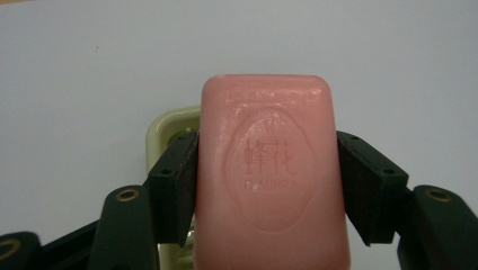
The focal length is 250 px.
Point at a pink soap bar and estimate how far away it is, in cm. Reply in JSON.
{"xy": [271, 212], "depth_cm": 7.6}
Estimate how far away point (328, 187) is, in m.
0.080
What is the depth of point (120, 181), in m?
0.160
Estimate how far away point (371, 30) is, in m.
0.247
